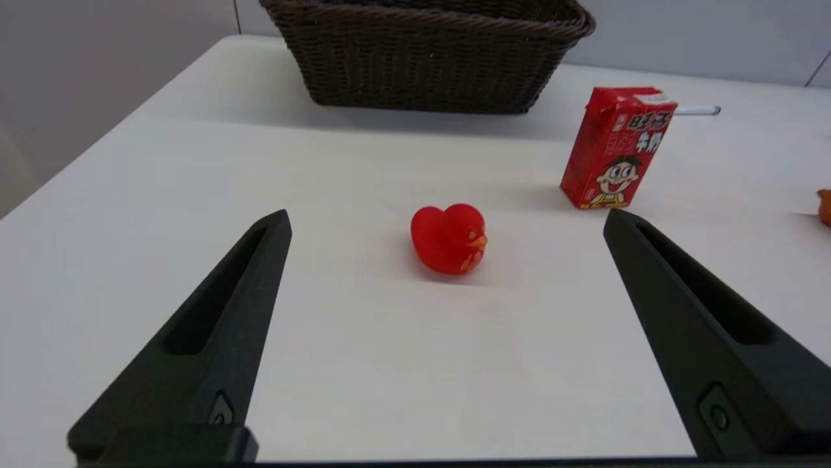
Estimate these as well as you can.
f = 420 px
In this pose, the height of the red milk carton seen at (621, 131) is 86 millimeters.
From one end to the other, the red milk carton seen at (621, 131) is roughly 90 millimeters.
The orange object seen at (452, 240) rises 37 millimeters from the tabletop.
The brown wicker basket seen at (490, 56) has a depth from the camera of 370 millimeters.
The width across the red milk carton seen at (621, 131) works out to 56 millimeters.
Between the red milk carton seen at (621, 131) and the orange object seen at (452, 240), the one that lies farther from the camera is the red milk carton.
